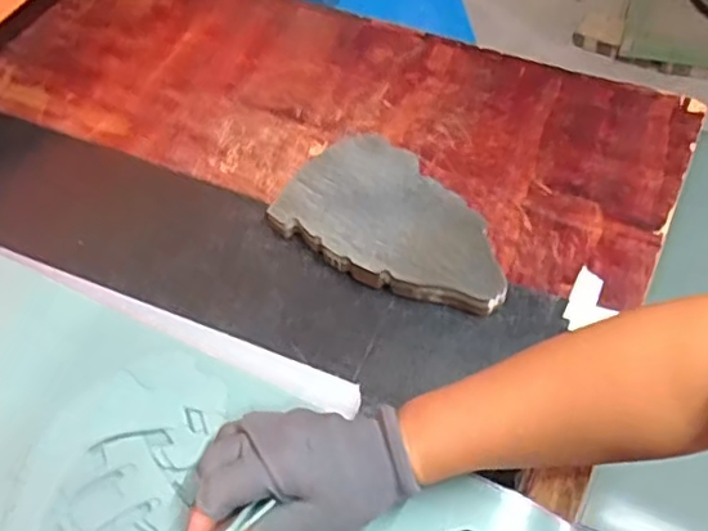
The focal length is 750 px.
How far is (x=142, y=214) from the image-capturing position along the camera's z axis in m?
0.64

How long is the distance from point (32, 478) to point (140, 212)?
25.0cm

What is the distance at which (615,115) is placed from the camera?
2.215ft

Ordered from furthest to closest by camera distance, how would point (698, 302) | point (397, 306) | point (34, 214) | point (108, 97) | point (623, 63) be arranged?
point (623, 63)
point (108, 97)
point (34, 214)
point (397, 306)
point (698, 302)

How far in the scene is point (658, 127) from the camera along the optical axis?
0.67 metres

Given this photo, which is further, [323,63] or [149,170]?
[323,63]

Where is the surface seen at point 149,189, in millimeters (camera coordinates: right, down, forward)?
(-174, -64, 655)

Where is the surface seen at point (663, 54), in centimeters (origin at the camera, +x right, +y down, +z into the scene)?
(84.7, -57.6, 203.8)

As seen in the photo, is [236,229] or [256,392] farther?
[236,229]

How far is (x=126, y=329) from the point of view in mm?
533

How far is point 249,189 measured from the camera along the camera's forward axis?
2.157ft

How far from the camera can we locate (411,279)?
0.55m

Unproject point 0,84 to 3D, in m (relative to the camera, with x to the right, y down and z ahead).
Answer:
(-0.344, -0.177, 0.762)

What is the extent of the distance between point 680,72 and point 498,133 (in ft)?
4.78

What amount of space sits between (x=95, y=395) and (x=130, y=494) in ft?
0.24

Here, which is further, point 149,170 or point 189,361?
point 149,170

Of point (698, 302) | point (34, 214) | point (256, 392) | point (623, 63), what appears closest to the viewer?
point (698, 302)

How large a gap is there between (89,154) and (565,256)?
424 mm

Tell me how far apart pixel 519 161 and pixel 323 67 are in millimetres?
221

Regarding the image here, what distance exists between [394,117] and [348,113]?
4.3 cm

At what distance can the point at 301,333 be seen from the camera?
1.821 feet

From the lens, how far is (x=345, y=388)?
50.5cm

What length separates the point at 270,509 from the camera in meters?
0.40
